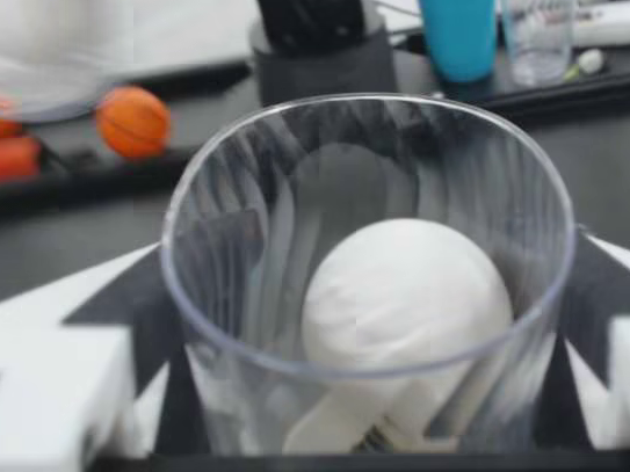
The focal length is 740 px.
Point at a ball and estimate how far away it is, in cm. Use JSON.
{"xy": [132, 118], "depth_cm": 64.6}
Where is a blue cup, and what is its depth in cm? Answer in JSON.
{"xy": [461, 20], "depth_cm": 66.8}
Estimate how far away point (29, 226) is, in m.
0.611
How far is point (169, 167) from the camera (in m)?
0.640
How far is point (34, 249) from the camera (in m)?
0.587
